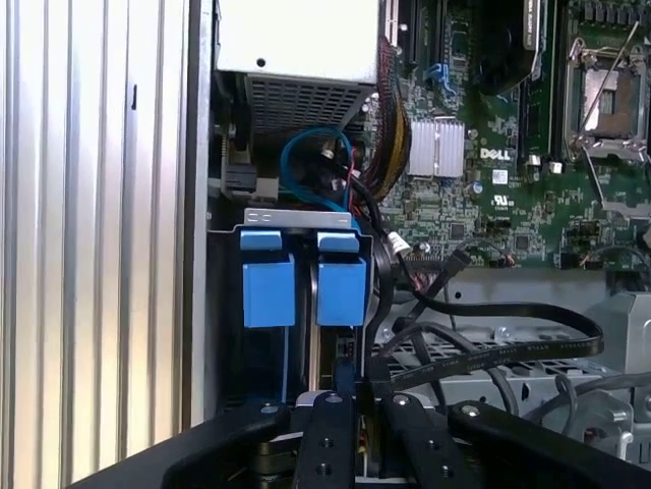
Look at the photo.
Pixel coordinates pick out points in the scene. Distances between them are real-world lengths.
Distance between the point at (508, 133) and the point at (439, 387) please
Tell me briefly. The point at (508, 133) and the point at (439, 387) are 21.1cm apart.
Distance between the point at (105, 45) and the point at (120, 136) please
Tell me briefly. The point at (105, 45) and the point at (120, 136) are 6.7cm apart.
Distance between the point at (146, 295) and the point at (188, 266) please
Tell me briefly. The point at (146, 295) and the point at (188, 266) are 17.9cm apart.
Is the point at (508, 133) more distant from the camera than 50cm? No.
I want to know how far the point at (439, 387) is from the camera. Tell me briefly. The point at (439, 387) appears at a camera distance of 23.3cm.
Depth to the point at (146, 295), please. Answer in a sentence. The point at (146, 295) has a depth from the camera of 30.2cm.
